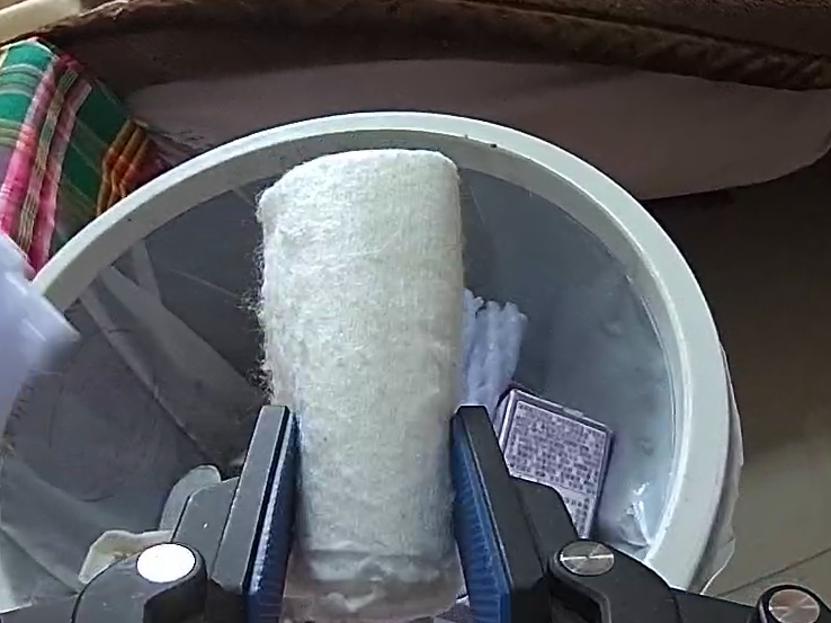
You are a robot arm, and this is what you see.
1. How much jaw opening does the white foam roll require? Measure in m. No need to be exact. Just the number.
0.03
2. Estimate depth: the white trash bin. Measure in m. No need to be exact. Just the number.
0.28
